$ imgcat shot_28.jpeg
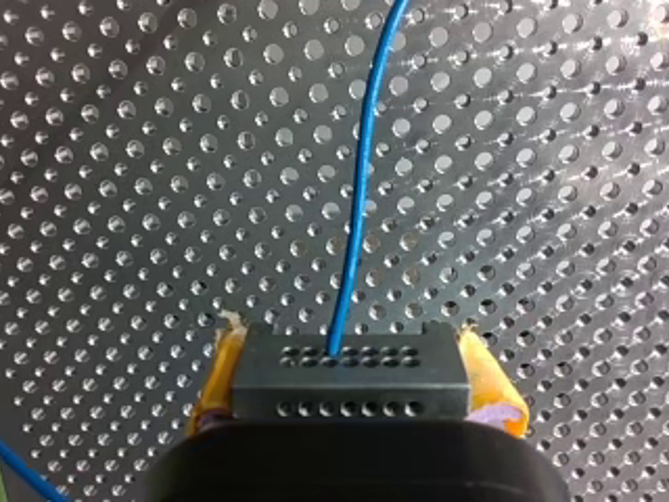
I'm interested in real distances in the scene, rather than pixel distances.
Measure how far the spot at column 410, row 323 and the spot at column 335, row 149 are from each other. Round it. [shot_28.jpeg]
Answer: 0.11 m
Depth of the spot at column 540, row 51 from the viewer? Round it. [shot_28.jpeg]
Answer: 0.30 m
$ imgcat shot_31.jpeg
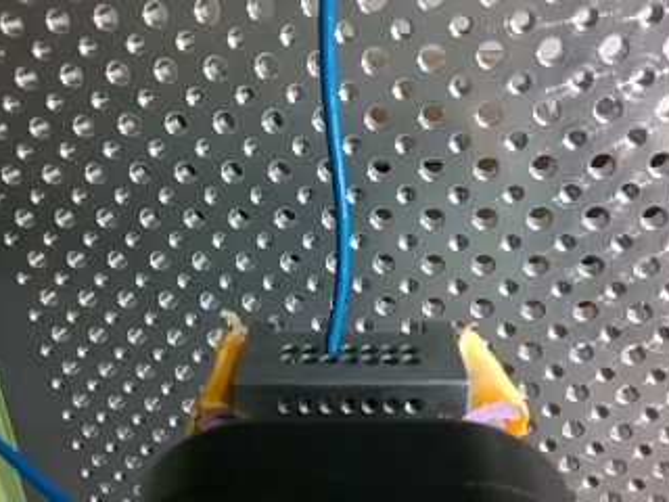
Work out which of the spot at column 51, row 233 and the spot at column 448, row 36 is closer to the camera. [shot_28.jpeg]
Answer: the spot at column 448, row 36
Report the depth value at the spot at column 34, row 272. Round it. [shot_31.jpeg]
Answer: 0.29 m
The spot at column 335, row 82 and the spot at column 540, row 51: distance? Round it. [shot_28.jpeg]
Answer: 0.10 m
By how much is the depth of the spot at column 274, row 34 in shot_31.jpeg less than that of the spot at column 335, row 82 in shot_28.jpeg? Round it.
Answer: 0.08 m
